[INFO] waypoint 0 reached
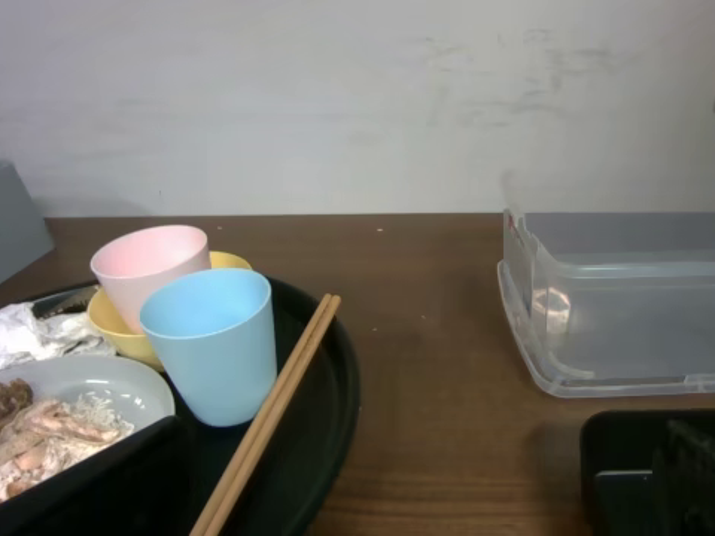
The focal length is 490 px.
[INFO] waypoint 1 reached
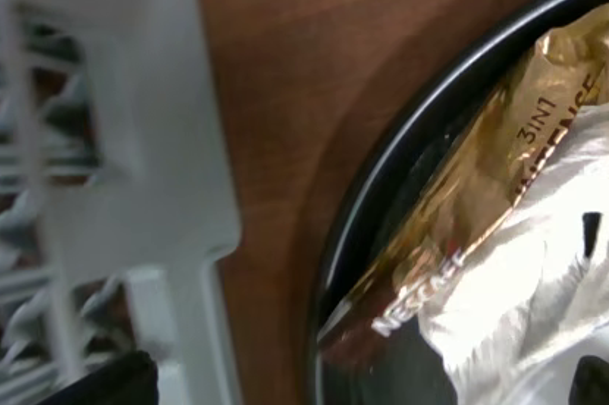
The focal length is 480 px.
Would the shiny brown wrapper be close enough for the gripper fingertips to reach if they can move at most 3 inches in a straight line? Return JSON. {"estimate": false}
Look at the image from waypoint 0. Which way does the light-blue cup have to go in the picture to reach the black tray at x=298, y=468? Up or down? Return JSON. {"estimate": "down"}
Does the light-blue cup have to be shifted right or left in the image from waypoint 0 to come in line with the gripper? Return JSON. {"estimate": "right"}
